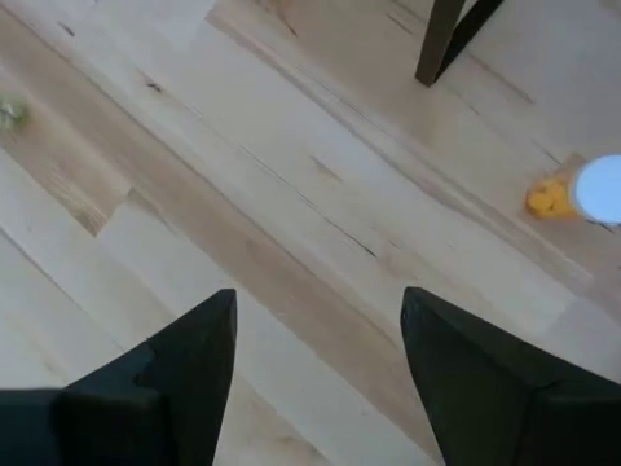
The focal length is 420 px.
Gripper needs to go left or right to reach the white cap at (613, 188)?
Right
